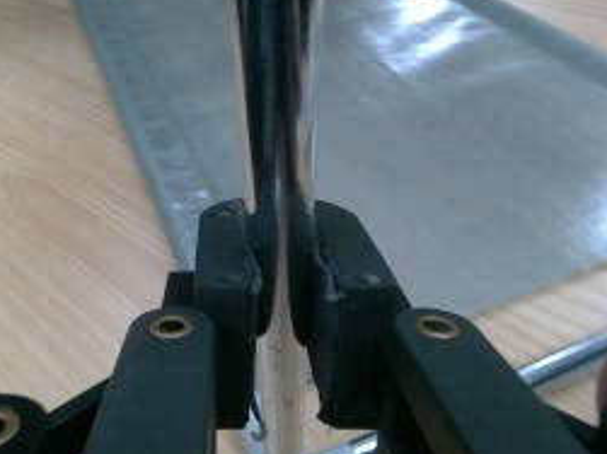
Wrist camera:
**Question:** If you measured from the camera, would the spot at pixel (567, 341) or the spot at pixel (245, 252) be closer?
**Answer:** the spot at pixel (245, 252)

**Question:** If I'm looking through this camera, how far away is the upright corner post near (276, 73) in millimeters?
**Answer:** 67 millimeters

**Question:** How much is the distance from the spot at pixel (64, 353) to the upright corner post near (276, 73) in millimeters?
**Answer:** 156 millimeters

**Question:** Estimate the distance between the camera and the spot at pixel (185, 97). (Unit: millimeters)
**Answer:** 297 millimeters

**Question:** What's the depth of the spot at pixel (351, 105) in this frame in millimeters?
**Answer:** 293 millimeters

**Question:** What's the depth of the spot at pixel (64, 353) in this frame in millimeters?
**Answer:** 181 millimeters

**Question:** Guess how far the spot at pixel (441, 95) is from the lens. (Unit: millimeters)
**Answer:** 301 millimeters

